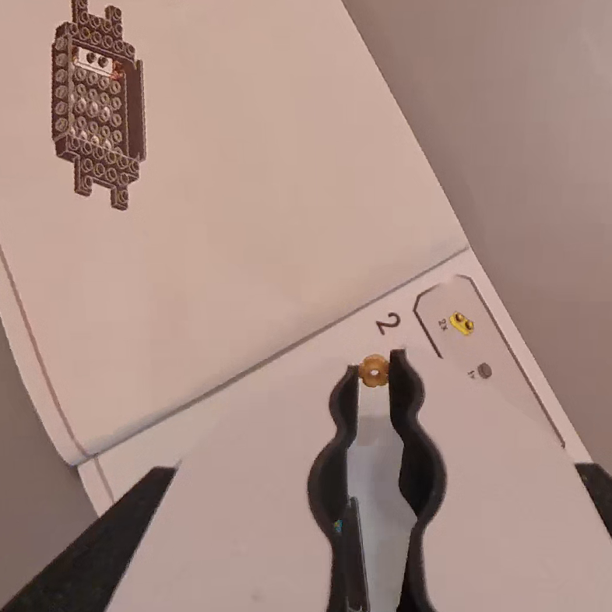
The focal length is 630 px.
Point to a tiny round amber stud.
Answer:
[374,370]

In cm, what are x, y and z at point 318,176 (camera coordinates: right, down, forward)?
(0.6, -3.4, 18.3)

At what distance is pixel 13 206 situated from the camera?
0.693 ft

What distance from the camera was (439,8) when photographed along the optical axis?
0.603ft

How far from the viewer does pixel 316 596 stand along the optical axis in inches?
2.76

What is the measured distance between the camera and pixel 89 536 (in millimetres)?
84

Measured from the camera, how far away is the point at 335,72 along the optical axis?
18.8cm

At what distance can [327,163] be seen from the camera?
183 millimetres

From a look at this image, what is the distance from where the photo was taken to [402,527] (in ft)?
0.509

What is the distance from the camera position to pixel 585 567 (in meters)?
0.070
